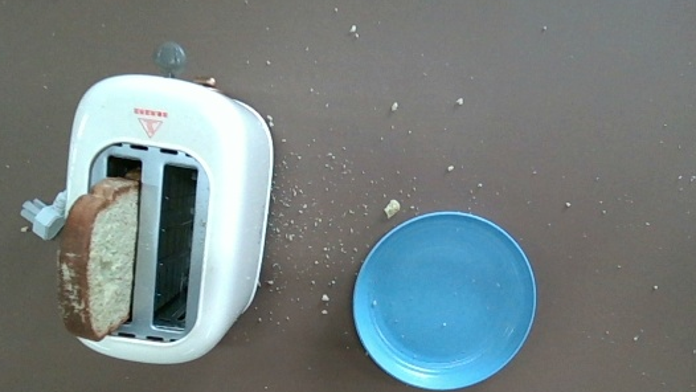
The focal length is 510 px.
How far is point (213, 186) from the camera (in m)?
0.378
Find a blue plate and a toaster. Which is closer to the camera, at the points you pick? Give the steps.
Blue plate: pixel (446, 286), depth ≈ 56.5 cm
Toaster: pixel (199, 147), depth ≈ 37.3 cm
Comparison: 37.3 < 56.5
Closer to the camera: toaster
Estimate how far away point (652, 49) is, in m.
0.529
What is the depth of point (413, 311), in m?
0.570
